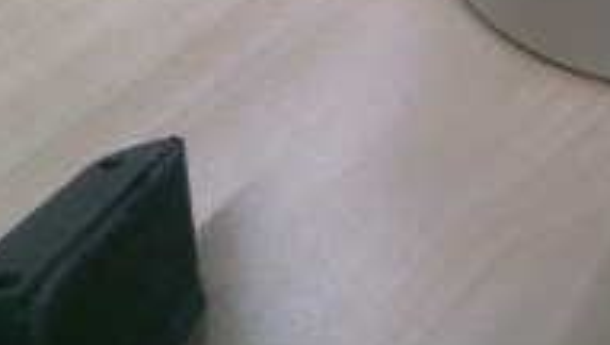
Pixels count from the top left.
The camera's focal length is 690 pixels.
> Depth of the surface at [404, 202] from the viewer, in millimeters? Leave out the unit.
107
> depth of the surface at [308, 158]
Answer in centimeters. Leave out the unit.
11.3
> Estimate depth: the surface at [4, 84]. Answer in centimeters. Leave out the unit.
12.5
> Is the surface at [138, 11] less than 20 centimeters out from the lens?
Yes.
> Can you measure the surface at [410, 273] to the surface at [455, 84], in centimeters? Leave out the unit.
3.4
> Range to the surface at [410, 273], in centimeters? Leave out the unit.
10.2
